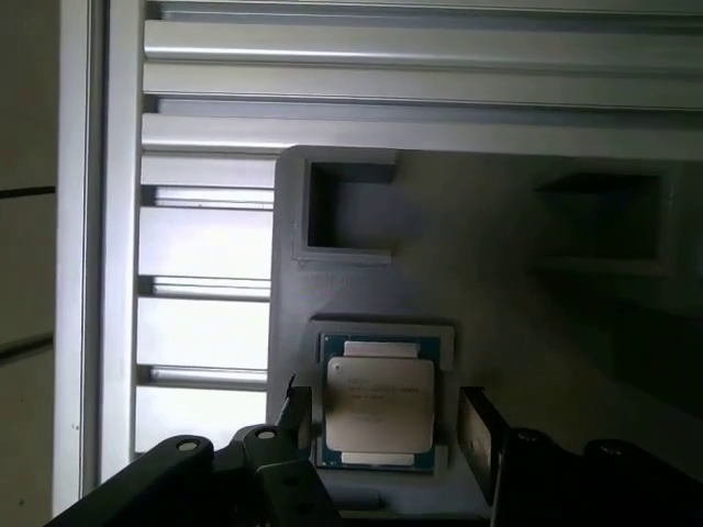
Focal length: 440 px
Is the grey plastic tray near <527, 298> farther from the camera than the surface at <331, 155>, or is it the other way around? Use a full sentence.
Comparing how far the grey plastic tray near <527, 298> and the surface at <331, 155> are from the camera, the farther is the grey plastic tray near <527, 298>.
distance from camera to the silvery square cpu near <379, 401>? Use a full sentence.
The z-distance from the camera to the silvery square cpu near <379, 401> is 16.8 cm.
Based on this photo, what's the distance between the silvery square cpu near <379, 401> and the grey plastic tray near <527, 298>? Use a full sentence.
distance from the silvery square cpu near <379, 401> to the grey plastic tray near <527, 298> is roughly 7.5 cm
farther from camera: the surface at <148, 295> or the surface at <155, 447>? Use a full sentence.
Of the pair the surface at <148, 295> and the surface at <155, 447>, the one farther out is the surface at <148, 295>.
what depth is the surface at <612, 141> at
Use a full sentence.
From where the picture was taken, the surface at <612, 141> is about 18.3 cm away.
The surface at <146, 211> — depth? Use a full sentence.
Looking through the camera, the surface at <146, 211> is about 18.8 cm away.
